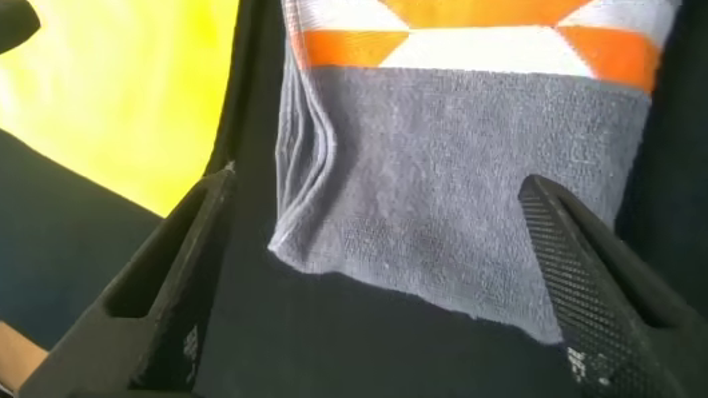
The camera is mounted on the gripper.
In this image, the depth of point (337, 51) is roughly 8 in.
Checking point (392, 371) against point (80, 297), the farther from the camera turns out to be point (80, 297).
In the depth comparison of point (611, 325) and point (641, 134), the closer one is point (611, 325).
